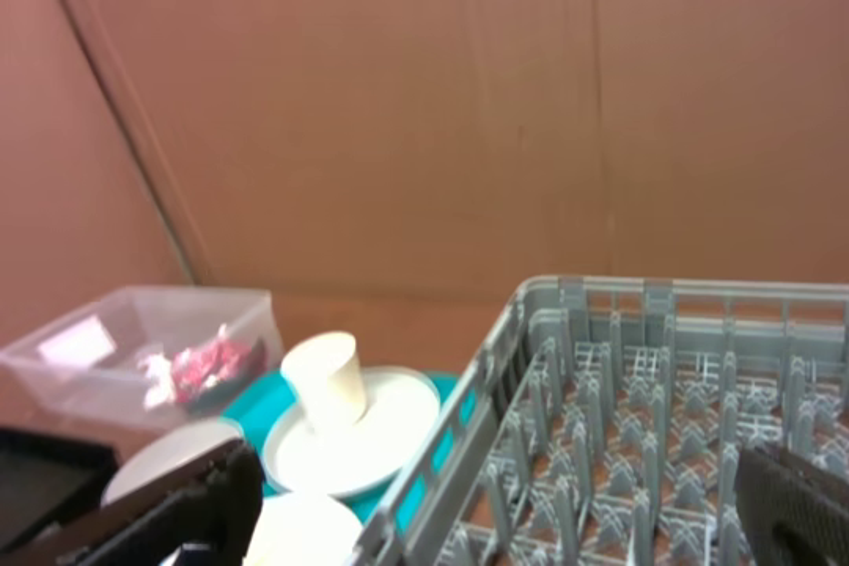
[request] How far should the jaws open to grab the white cup in centimeters? A rough figure will do.
[reply] Just about 7 cm.
[request] If I'm looking through this camera, how far away is the black tray in centimeters? A rough figure will do.
[reply] I'd say 58 cm.
[request] What's the span of the white cup along its longest direction in centimeters? A rough figure will do.
[reply] 11 cm end to end.
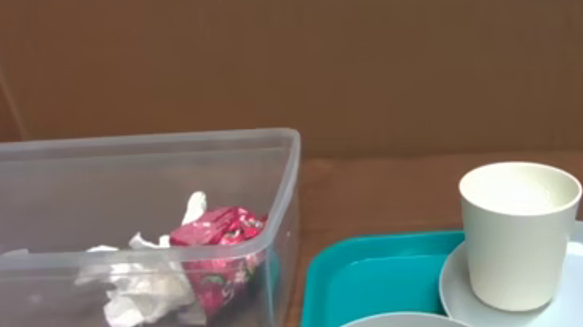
[request] If I'm looking through this camera, how far away is the teal serving tray in centimeters? A rough figure will do.
[reply] I'd say 41 cm.
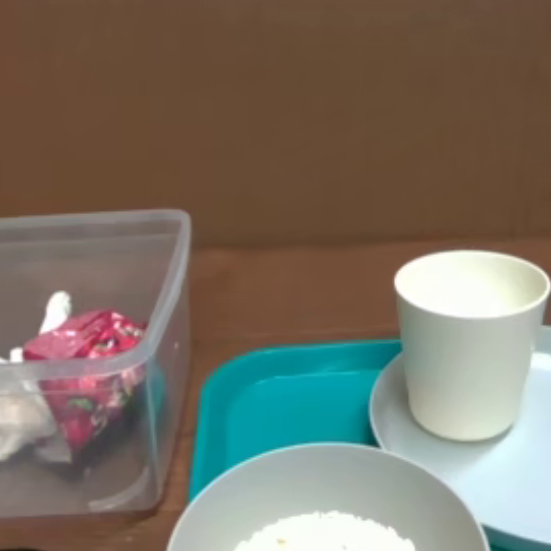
[request] If I'm looking through this camera, how far away is the teal serving tray in centimeters? A rough figure will do.
[reply] I'd say 41 cm.
